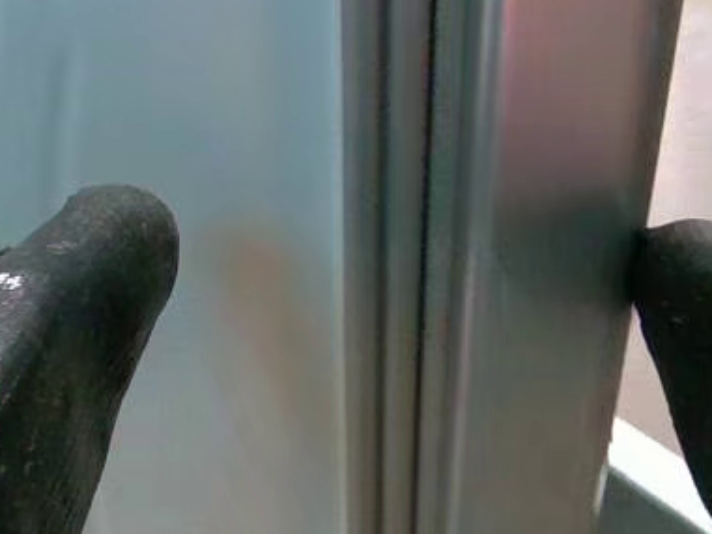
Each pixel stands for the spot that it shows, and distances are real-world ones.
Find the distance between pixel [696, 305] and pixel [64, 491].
~7.0 centimetres
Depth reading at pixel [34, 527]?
~6.4 centimetres
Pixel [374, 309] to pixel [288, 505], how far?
~4.2 centimetres
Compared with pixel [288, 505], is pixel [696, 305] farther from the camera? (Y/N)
N
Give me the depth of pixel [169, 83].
~10.9 centimetres
